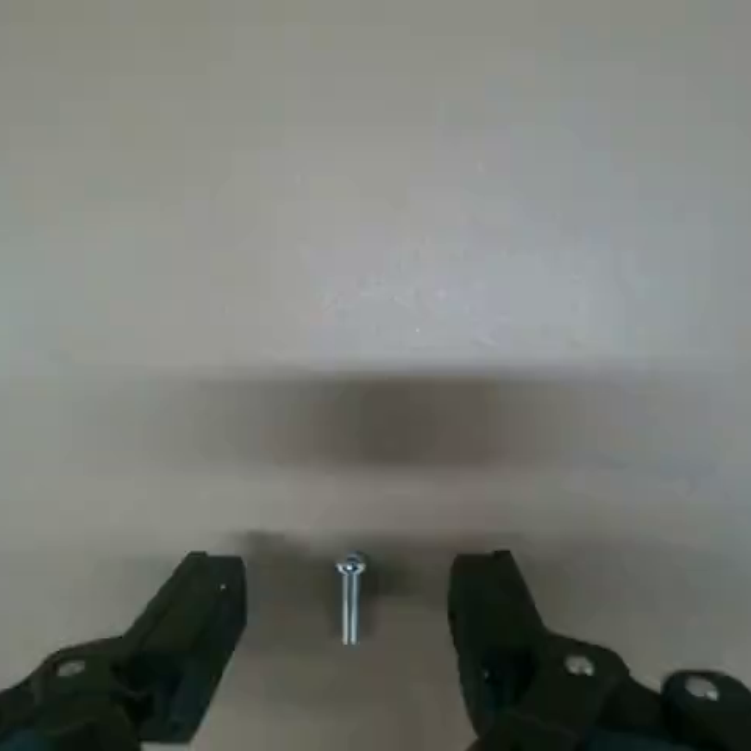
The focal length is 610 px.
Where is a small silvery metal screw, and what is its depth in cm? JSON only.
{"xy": [351, 603], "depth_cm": 18.6}
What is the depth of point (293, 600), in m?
0.191
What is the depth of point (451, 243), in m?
0.182
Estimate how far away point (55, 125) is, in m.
0.190
